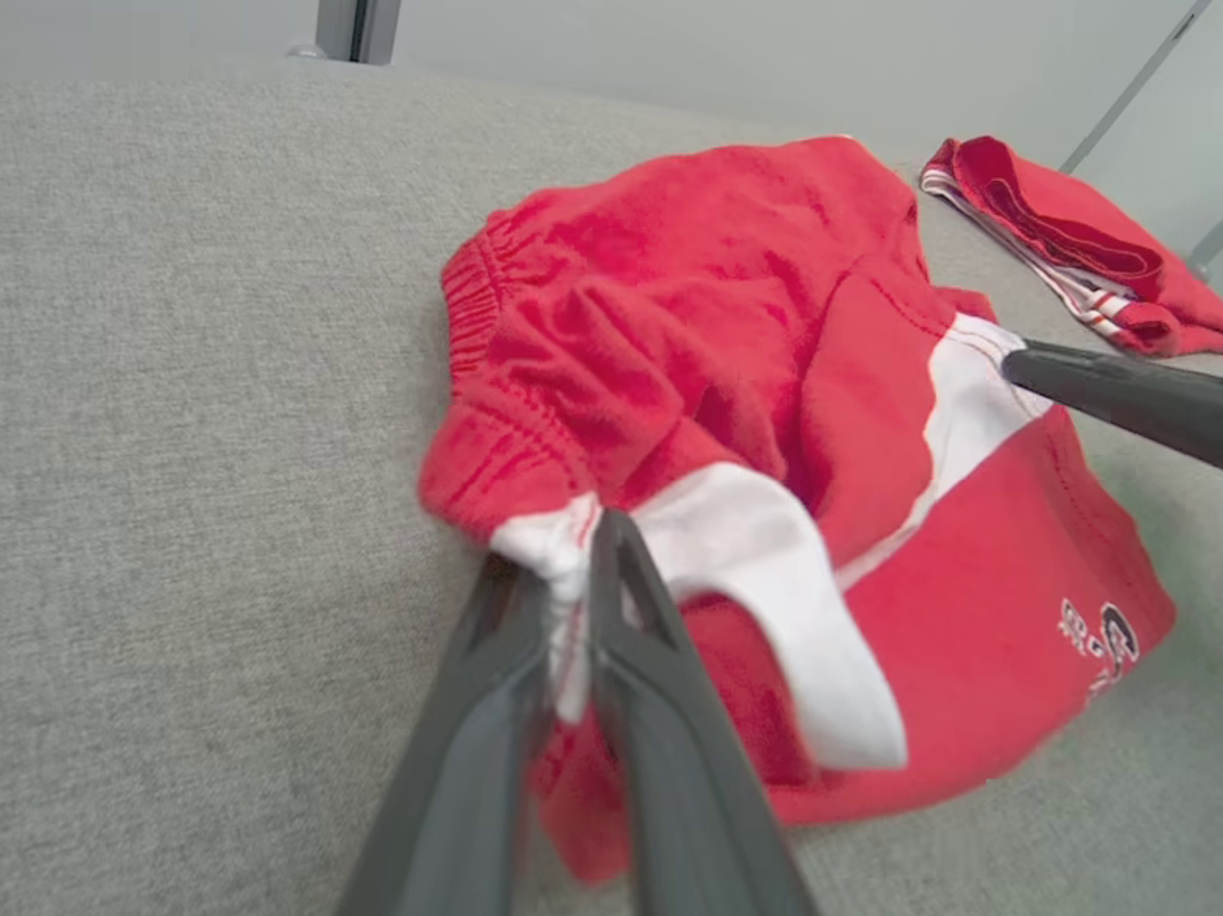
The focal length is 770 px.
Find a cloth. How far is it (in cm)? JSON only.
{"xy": [1117, 276], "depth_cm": 40.8}
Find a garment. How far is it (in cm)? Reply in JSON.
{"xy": [722, 374], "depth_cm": 18.0}
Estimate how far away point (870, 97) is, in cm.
87.5
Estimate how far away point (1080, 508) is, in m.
0.237
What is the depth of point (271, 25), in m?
0.595
